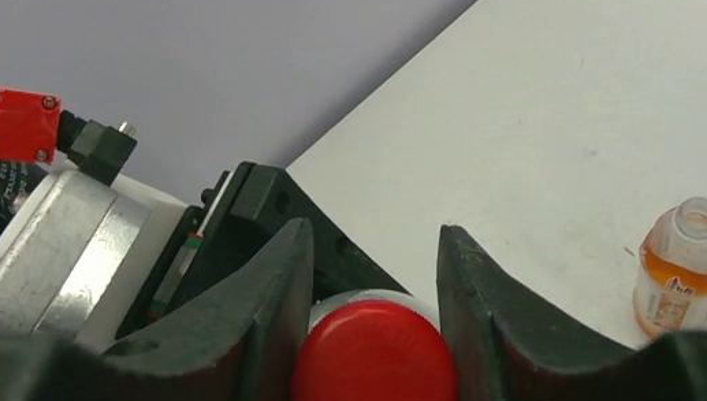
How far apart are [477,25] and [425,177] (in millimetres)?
246

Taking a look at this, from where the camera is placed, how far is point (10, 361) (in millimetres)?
35

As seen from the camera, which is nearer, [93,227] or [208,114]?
[93,227]

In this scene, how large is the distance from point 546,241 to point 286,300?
573 mm

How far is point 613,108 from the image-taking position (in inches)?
26.59

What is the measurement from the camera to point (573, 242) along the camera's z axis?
0.621 m

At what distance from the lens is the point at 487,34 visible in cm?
79.1

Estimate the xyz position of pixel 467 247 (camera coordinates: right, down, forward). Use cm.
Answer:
(2.3, 0.9, 12.0)

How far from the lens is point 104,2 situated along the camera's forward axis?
1.764 ft

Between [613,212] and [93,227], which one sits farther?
[613,212]

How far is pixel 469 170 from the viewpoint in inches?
27.74

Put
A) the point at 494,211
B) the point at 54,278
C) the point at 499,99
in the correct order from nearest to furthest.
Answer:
the point at 54,278 → the point at 494,211 → the point at 499,99

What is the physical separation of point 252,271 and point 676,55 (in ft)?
2.378

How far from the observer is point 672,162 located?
0.623m

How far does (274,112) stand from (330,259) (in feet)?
1.787

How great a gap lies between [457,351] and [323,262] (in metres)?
0.120

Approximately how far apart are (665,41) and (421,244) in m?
0.389

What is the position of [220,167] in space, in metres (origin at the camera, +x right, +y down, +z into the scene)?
(-0.162, -0.042, 0.742)

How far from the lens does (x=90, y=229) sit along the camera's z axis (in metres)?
0.154

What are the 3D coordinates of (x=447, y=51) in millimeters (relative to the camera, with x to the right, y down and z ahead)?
(131, -206, 801)

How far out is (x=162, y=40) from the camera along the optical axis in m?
0.594

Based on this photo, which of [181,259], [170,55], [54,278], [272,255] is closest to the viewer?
[272,255]

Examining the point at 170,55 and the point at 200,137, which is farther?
the point at 200,137
